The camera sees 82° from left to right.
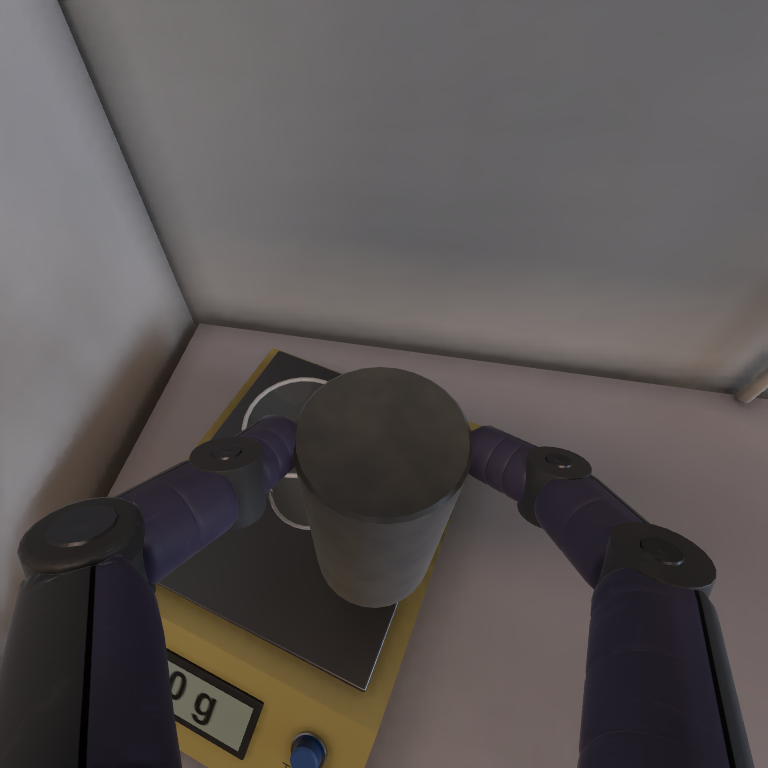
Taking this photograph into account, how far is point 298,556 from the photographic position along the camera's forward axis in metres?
0.314

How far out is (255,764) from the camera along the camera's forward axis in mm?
284

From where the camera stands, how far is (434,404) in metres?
0.136

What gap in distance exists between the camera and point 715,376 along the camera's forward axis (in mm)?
527

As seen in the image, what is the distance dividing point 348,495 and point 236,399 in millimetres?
318

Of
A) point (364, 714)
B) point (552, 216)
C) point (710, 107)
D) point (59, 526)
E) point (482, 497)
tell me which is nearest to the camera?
point (59, 526)

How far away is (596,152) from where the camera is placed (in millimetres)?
347

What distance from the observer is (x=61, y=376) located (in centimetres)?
36.1

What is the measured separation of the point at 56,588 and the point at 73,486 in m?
0.400

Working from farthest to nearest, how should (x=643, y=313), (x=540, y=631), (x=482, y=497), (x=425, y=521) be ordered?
1. (x=643, y=313)
2. (x=482, y=497)
3. (x=540, y=631)
4. (x=425, y=521)

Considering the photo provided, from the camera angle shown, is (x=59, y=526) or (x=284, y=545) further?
(x=284, y=545)

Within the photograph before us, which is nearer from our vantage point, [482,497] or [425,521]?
[425,521]

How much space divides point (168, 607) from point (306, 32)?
1.351 ft

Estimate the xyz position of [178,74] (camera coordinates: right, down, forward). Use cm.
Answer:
(-15.9, -24.0, 34.2)

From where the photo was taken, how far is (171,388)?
0.492 m

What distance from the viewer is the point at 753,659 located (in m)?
0.362

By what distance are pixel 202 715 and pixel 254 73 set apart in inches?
17.94

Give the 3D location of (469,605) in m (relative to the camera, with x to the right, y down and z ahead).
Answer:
(0.073, 0.189, 0.376)

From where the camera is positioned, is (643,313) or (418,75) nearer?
(418,75)

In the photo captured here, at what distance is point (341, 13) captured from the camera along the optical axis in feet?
0.980

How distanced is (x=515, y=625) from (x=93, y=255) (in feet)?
1.558

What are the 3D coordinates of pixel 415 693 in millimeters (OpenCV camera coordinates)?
(24, 237, 337)

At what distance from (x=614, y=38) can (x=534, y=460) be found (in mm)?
323
